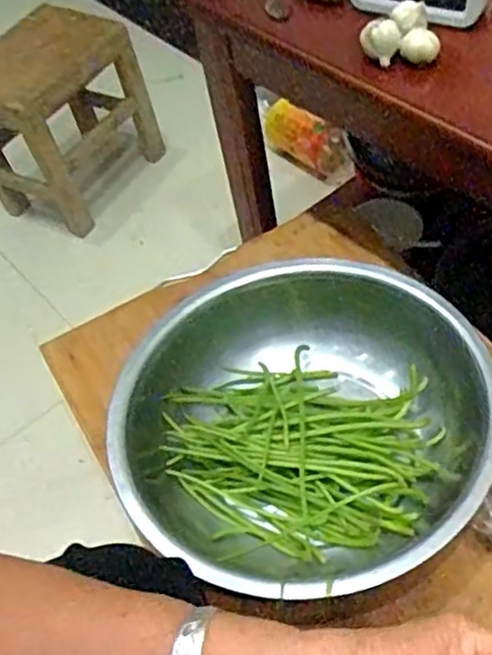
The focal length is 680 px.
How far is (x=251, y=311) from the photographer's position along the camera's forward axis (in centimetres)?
69.4

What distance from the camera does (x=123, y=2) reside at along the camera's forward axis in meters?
1.851

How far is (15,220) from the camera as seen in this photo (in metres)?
1.329

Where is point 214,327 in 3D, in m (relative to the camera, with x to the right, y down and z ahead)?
(-0.031, 0.002, 0.696)

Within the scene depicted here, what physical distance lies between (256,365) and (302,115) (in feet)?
2.221

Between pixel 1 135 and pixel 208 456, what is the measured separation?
2.654ft

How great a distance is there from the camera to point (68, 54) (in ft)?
3.948

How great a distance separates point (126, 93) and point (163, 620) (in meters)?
1.099

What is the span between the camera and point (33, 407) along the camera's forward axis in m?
1.208

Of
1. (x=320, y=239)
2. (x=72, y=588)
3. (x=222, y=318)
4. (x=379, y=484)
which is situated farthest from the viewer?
(x=320, y=239)

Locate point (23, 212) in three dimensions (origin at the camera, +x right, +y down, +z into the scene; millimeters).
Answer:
(-401, -205, 1314)

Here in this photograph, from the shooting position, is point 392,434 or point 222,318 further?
point 222,318

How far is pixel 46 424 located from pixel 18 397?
199mm

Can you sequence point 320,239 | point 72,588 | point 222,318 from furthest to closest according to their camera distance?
1. point 320,239
2. point 222,318
3. point 72,588

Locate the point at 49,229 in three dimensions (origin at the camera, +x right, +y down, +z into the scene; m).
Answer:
(-0.358, -0.176, 1.324)

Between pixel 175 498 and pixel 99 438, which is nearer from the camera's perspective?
pixel 175 498

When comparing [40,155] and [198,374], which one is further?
[40,155]

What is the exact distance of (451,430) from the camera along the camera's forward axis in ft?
2.006

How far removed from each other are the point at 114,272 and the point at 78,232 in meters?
0.093

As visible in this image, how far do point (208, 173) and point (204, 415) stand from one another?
2.631 feet

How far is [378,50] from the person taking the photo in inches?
23.94

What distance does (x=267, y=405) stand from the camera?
0.662m

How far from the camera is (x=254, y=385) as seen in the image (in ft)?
2.304
